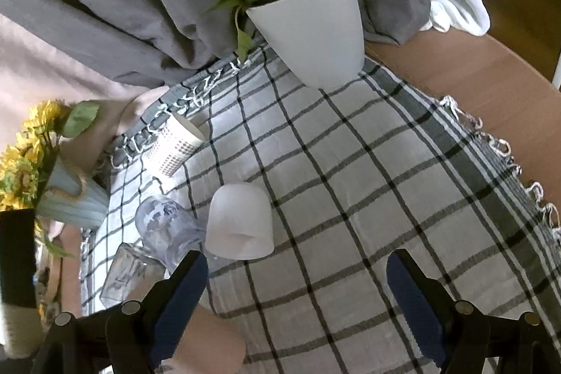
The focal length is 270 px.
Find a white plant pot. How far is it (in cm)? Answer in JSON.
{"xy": [313, 28], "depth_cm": 26.6}
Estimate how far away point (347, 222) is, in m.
0.257
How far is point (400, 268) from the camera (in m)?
0.098
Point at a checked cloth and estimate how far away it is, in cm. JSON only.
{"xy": [366, 168], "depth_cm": 27.7}
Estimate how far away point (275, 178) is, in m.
0.320
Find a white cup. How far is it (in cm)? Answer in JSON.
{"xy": [239, 223], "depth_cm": 23.5}
